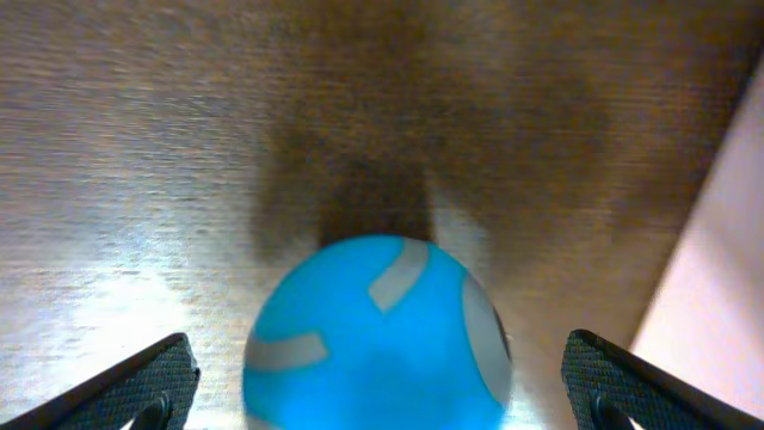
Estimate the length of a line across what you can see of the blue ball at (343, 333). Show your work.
Physical size ~ 4.9 cm
Endpoints: (251, 333), (501, 333)
Apparent size = 501 - 251 = 250 px
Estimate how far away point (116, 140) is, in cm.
9.4
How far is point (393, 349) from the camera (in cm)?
6.5
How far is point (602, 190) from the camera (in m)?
0.108
